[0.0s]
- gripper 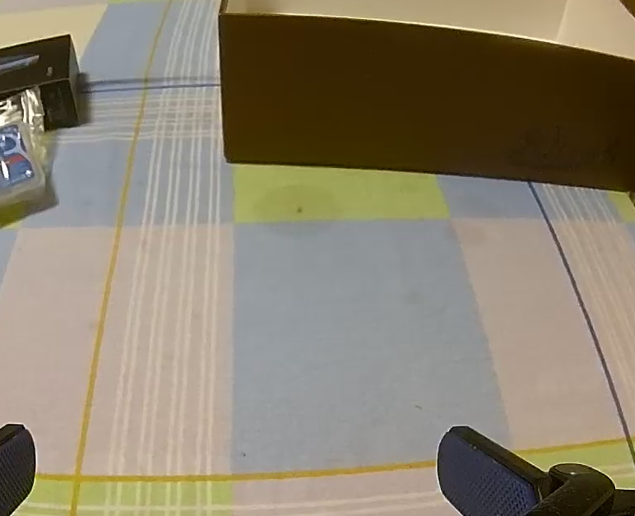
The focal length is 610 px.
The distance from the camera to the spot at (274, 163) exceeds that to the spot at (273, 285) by 0.076 m.
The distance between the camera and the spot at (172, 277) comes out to 0.359 m.
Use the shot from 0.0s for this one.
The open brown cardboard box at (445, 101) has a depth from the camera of 0.397 m.
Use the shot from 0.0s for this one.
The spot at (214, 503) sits 0.269 m from the camera.
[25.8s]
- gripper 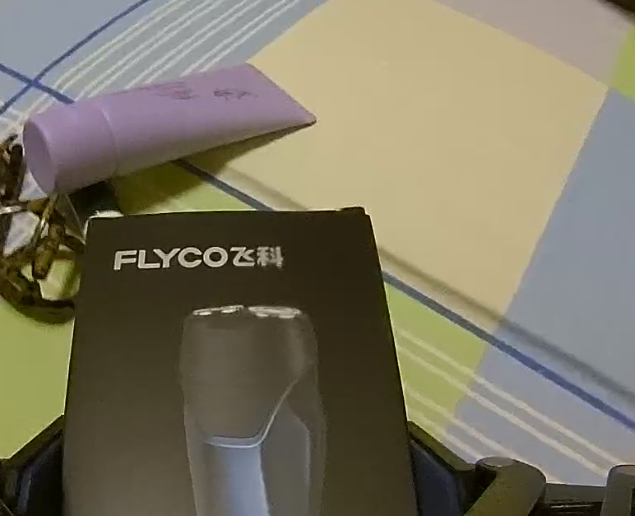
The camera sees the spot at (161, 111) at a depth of 0.200 m.
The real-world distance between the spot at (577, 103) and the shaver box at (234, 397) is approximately 0.236 m.
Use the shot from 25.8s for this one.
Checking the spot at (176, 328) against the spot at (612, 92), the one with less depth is the spot at (176, 328).
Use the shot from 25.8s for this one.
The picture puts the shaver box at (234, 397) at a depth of 0.118 m.
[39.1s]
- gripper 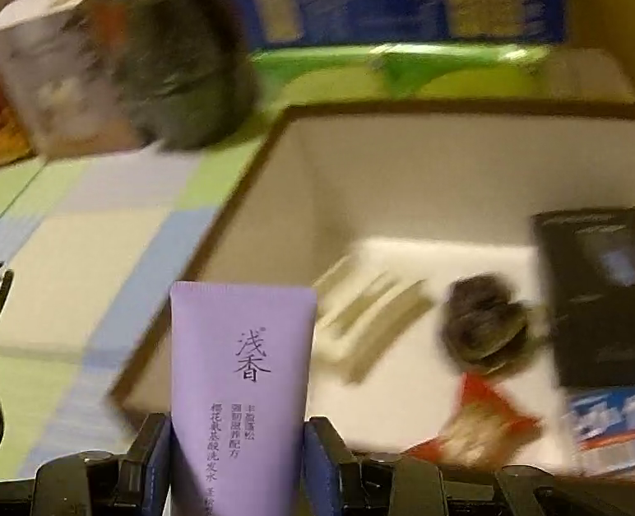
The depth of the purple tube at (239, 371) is 0.125 m.
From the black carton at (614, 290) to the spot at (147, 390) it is 0.230 m.
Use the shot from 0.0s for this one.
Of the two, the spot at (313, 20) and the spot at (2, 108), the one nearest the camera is the spot at (313, 20).
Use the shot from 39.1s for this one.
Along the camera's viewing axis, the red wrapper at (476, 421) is 0.300 m out.
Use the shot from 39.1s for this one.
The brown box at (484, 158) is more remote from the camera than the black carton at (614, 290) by 0.093 m.
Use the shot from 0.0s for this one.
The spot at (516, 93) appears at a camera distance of 0.391 m.
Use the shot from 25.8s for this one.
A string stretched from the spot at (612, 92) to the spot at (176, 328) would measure 0.263 m.
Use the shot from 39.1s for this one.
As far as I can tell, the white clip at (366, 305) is 0.379 m from the camera.
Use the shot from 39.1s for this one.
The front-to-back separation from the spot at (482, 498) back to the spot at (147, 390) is 0.167 m.
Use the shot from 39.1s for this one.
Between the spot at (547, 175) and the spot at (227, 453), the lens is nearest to the spot at (227, 453).
